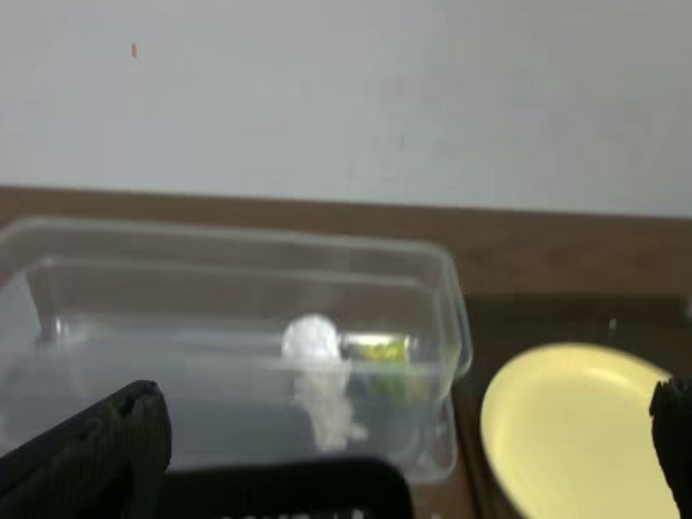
To center the yellow plate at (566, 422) on the tool axis, the gripper moves 118 millimetres right and 251 millimetres down.
The fingertips would draw even with the yellow plate after a forward move of 232 millimetres.
